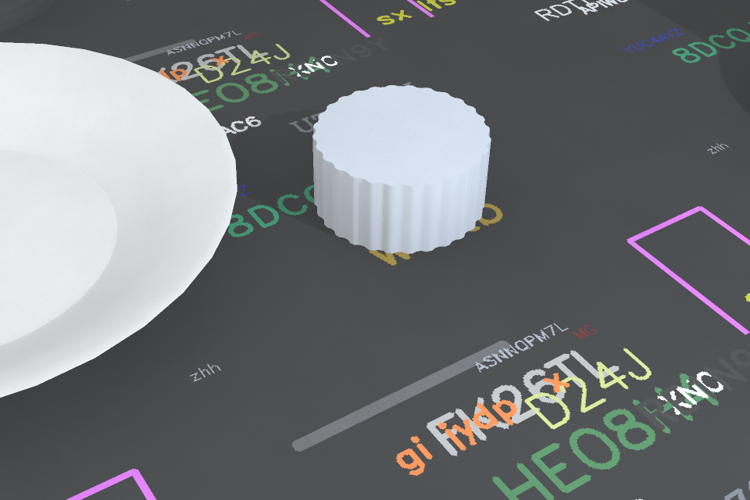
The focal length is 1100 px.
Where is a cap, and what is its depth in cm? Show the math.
Pixel: (400, 168)
Edge pixels: (313, 165), (487, 172)
Apparent size = √((487 - 313)² + (172 - 165)²) = 174 px
True size ≈ 5.7 cm
Depth = focal length × true size / apparent size = 1100 × 5.7 / 174 = 36.0 cm
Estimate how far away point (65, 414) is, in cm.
30.2
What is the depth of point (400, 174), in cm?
34.2
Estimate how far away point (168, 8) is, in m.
0.477
